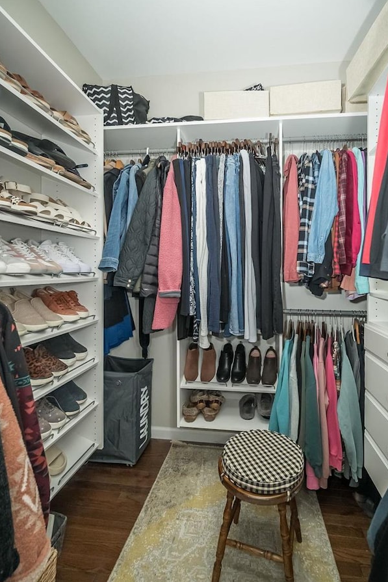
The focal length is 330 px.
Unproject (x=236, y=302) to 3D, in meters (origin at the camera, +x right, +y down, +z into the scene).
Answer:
(0.23, 0.06, 1.76)

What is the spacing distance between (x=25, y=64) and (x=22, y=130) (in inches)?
12.0

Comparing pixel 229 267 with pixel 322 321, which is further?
pixel 322 321

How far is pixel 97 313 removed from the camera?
6.23 ft

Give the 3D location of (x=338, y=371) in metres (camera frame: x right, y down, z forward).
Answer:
(0.79, 0.44, 1.77)

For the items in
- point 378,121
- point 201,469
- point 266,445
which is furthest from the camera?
point 201,469

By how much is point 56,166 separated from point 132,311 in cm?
114

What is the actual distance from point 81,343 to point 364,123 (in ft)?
6.75

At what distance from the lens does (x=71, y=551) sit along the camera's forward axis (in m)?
1.37

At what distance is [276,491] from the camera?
108 cm

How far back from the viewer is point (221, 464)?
4.03ft

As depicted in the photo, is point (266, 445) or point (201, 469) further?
point (201, 469)

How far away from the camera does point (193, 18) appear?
5.89 feet

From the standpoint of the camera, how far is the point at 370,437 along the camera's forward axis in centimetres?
151

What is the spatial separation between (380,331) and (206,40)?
6.22 feet

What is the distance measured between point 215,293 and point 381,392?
2.91 ft

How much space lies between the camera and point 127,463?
1995 mm

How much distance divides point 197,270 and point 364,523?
1.48 meters

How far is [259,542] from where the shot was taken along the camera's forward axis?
1411mm

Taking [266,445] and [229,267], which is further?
[229,267]

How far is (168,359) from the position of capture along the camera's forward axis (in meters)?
2.37

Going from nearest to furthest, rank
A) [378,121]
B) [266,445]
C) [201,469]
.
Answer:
1. [266,445]
2. [378,121]
3. [201,469]

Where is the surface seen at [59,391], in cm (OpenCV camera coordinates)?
(-71, 53, 172)
